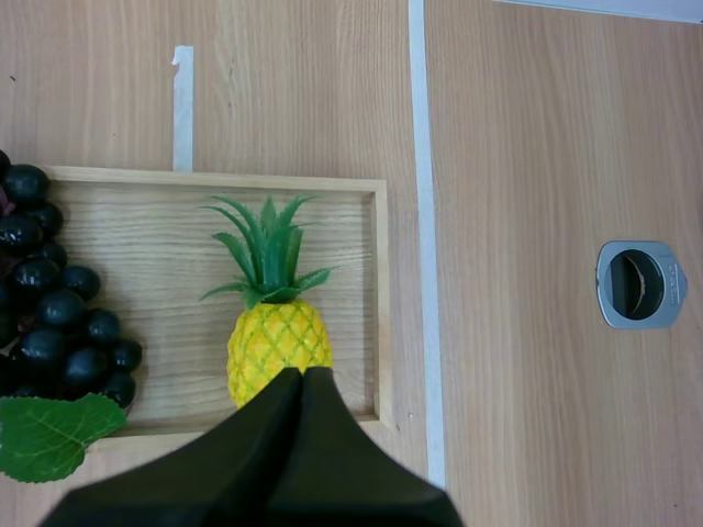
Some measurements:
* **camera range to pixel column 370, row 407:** 28 centimetres
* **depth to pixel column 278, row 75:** 29 centimetres
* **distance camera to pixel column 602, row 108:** 34 centimetres
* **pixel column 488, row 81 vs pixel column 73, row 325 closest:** Pixel column 73, row 325
